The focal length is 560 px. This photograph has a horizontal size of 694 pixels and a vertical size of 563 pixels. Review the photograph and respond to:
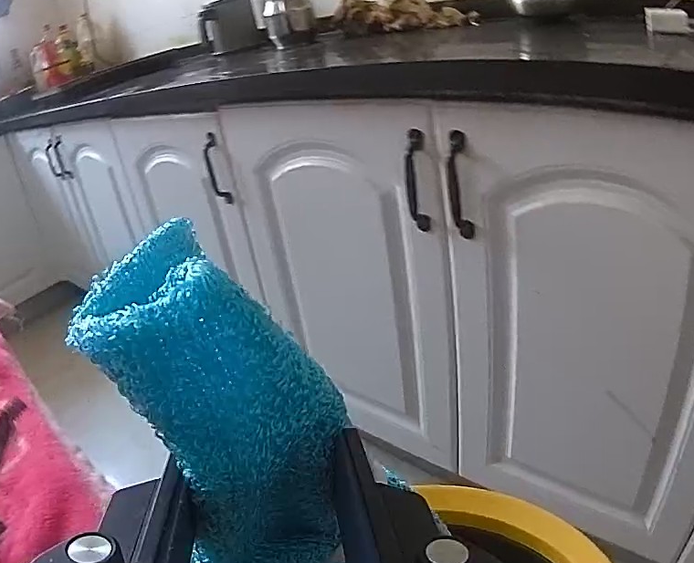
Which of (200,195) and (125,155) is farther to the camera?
(125,155)

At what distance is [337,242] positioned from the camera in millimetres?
807

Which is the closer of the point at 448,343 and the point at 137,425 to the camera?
the point at 448,343

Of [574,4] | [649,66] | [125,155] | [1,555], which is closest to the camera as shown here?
[1,555]

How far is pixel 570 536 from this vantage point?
30.8 centimetres

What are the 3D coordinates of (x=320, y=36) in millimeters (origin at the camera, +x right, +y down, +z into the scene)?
(-46, -536, 1146)

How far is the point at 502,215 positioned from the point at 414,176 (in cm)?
11.2

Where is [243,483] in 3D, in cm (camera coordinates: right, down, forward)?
(-1.8, 3.7, 9.7)

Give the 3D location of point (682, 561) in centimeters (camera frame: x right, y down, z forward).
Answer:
(48.3, 37.2, 60.3)

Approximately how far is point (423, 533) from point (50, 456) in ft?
1.236

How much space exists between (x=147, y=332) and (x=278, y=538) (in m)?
0.052

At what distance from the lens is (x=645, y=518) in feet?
2.078

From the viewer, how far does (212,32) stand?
51.79 inches

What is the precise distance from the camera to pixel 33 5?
1.953 m

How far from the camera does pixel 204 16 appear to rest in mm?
1292

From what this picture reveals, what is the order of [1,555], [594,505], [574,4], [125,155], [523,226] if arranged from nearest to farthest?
[1,555]
[523,226]
[594,505]
[574,4]
[125,155]

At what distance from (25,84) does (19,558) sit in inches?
90.67

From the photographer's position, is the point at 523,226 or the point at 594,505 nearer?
the point at 523,226

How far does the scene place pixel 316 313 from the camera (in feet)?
3.037

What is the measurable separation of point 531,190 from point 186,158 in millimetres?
638

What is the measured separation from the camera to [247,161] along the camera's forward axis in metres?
0.853

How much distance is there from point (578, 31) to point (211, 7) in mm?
984

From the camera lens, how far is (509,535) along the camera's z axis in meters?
0.333
